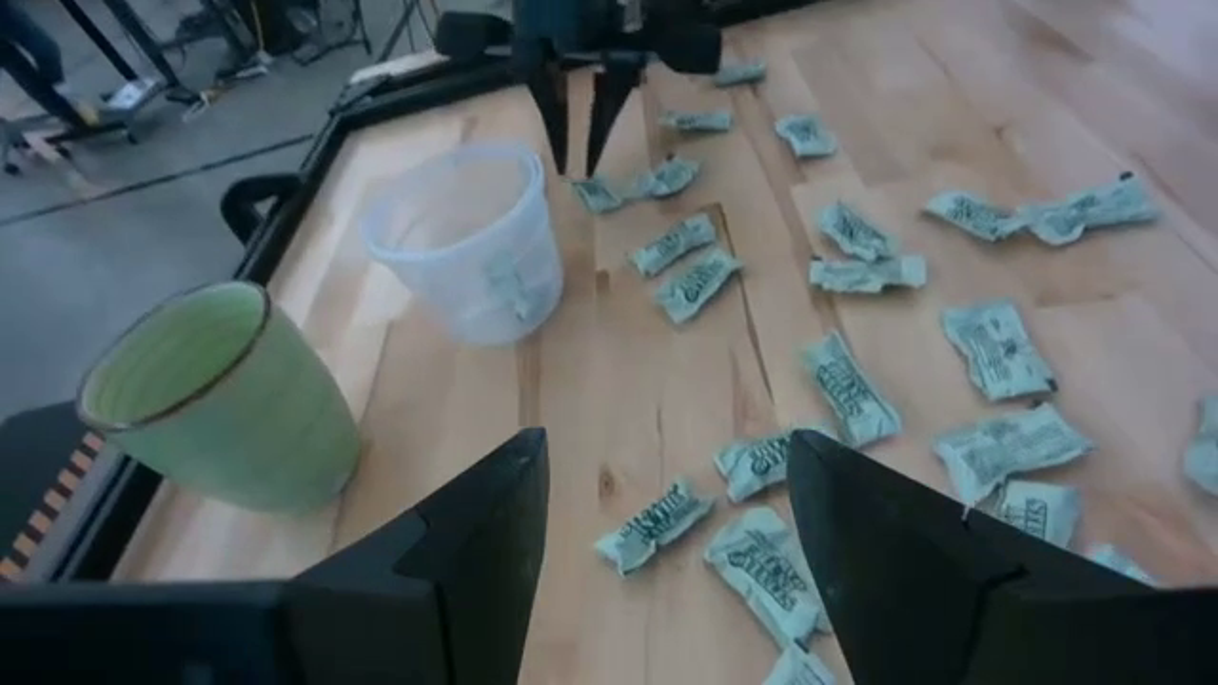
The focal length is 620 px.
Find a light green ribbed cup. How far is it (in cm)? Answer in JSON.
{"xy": [210, 392], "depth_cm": 24.4}
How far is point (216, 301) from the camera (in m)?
0.297
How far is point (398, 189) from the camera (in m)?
0.362
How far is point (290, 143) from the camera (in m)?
2.906
